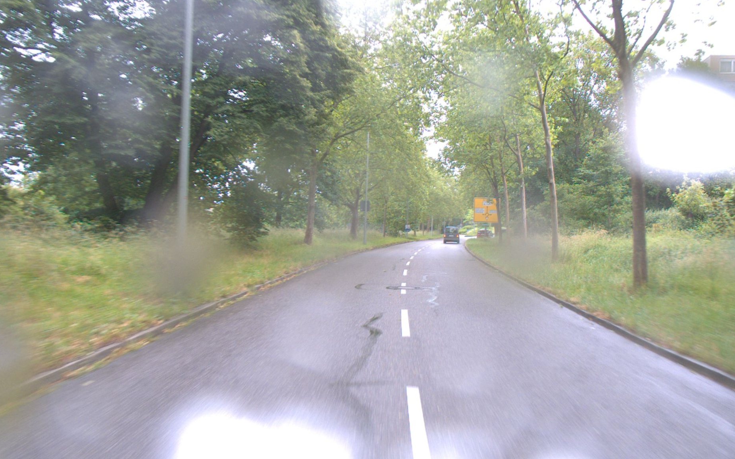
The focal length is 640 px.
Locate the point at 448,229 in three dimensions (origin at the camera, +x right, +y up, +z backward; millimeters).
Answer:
(9096, -40, -71509)

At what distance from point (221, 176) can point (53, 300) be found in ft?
63.7

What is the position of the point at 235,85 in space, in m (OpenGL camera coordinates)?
(-4.43, 4.61, -21.60)

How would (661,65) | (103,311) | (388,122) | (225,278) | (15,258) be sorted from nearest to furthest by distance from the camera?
(103,311) < (15,258) < (225,278) < (661,65) < (388,122)

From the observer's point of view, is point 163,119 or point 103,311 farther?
point 163,119

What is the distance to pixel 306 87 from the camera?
22.3m

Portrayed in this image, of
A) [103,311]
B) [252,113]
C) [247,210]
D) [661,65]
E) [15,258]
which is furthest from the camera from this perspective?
[247,210]

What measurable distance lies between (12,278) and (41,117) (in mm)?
10401

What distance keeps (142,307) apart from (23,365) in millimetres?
3855

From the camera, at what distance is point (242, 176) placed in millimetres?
27308

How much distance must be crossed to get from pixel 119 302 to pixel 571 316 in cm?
782

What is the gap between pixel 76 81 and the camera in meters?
20.7

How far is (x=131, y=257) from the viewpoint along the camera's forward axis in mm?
16991

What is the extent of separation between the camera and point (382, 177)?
234 ft

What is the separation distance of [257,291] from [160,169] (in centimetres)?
1196

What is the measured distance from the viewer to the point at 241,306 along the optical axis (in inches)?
470

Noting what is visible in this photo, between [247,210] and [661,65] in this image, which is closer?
[661,65]

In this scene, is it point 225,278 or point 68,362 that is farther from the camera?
point 225,278

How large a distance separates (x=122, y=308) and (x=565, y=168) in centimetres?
4186

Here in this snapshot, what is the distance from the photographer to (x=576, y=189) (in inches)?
1545

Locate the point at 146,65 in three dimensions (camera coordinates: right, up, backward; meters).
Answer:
(-7.14, 5.05, -20.84)

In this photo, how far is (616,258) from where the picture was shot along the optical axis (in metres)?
20.6

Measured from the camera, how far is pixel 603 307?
39.5 feet
